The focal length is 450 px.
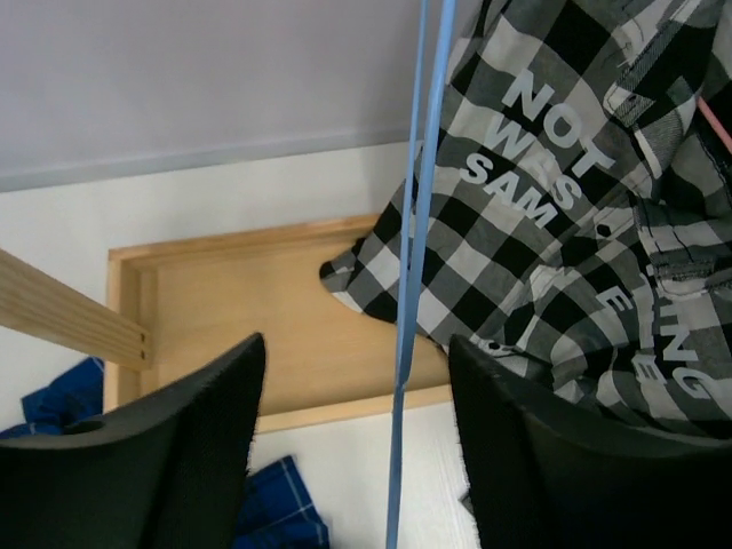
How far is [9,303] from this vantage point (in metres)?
0.307

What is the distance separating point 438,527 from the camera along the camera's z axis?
0.489 m

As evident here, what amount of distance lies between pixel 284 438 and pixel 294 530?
0.096 m

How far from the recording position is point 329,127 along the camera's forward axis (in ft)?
2.151

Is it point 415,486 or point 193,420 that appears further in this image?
point 415,486

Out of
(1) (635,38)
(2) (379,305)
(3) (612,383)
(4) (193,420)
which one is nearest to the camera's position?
(4) (193,420)

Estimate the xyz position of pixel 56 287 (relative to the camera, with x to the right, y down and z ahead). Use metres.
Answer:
(-0.252, 0.008, 0.362)

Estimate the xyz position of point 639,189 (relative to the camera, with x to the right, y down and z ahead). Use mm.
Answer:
(193, -63, 313)

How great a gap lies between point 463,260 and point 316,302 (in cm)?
19.0

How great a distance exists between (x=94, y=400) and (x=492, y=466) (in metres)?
0.516

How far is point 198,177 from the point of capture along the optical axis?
2.080ft

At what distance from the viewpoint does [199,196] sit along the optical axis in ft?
2.047

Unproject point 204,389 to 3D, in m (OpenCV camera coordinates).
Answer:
(-0.034, 0.023, 0.093)

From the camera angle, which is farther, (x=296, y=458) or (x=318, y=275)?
(x=318, y=275)

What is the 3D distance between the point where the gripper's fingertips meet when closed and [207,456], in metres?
0.066

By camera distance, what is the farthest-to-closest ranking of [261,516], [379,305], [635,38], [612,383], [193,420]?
1. [379,305]
2. [261,516]
3. [612,383]
4. [635,38]
5. [193,420]

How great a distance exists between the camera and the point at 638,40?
23.4cm

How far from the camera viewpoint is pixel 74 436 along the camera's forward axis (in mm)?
65

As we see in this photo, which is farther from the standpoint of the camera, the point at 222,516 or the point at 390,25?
the point at 390,25

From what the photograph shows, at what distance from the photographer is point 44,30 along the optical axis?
1.461 ft

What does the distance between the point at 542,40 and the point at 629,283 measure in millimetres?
218

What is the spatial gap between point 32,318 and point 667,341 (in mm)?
477

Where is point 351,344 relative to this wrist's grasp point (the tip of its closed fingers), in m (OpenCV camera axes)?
(-0.014, 0.061, 0.403)

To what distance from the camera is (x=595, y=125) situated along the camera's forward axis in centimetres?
32.1

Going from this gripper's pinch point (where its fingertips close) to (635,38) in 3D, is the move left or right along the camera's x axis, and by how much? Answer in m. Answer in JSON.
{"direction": "right", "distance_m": 0.149}

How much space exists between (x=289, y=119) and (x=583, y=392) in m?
0.506

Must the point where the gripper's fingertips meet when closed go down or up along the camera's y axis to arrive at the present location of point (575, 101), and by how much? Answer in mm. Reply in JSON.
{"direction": "up", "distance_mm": 151}
